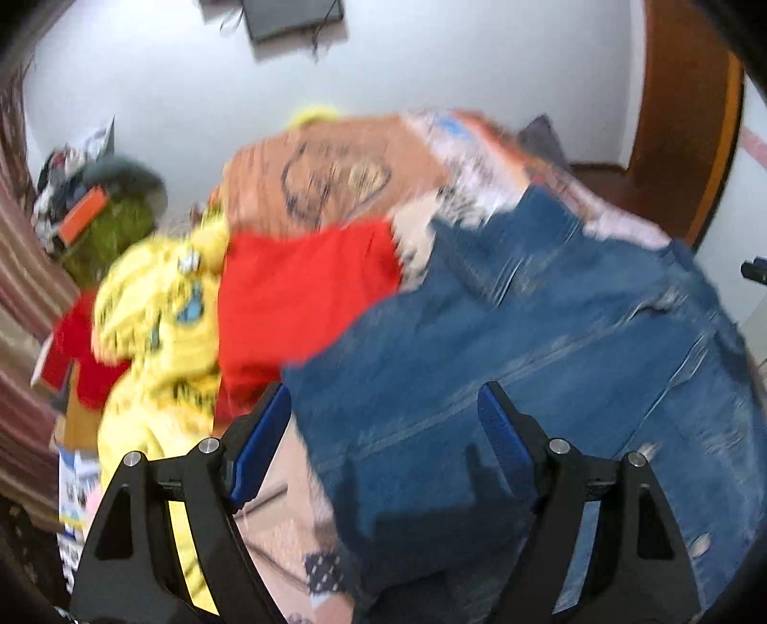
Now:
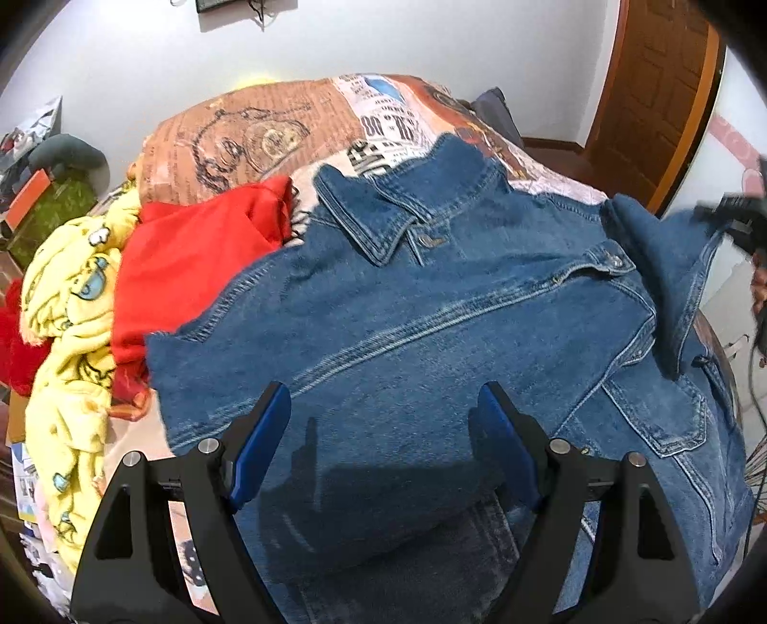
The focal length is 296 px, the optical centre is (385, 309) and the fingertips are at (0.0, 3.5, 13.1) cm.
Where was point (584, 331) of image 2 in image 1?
[646, 359]
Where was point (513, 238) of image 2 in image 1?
[593, 280]
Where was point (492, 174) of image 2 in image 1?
[574, 224]
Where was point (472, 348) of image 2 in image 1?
[571, 377]
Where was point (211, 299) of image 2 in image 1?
[335, 334]
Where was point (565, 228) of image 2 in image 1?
[631, 269]
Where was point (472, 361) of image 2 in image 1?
[570, 388]
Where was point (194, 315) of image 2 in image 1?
[320, 347]
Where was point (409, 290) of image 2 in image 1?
[521, 327]
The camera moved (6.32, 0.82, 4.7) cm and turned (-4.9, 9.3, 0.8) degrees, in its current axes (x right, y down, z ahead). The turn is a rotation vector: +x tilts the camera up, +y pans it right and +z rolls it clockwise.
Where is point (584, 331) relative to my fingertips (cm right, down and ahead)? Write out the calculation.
In image 1: (646, 359)
Lens distortion: too large to triangulate
Depth ≈ 18.4 cm
Right of the camera ≈ 14.9 cm
Down from the camera ≈ 1.6 cm
Offset = (right, down, depth) − fingertips = (14.9, 1.6, 18.4) − (0.0, 3.5, 13.1) = (14.9, -1.9, 5.3) cm
Is that point where the fingertips would close? no
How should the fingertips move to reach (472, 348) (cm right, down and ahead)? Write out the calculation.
In image 1: (571, 377)
Lens distortion: too large to triangulate
Depth ≈ 17.4 cm
Right of the camera ≈ 5.4 cm
Down from the camera ≈ 2.4 cm
Offset = (right, down, depth) − fingertips = (5.4, 2.4, 17.4) − (0.0, 3.5, 13.1) = (5.4, -1.1, 4.3) cm
Is that point where the fingertips would close? no
